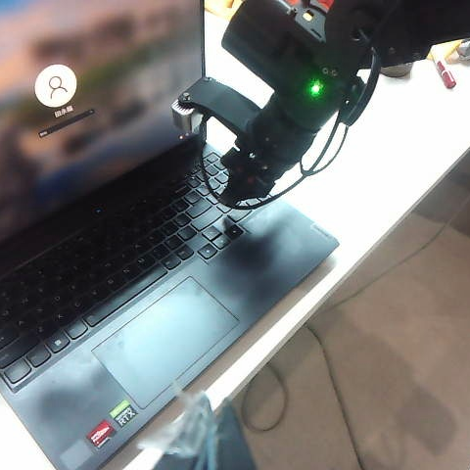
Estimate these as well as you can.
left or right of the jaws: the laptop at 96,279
left
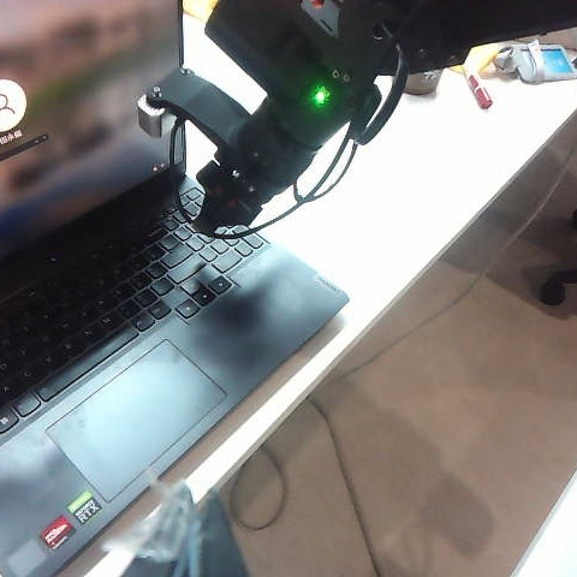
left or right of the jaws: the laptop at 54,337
left
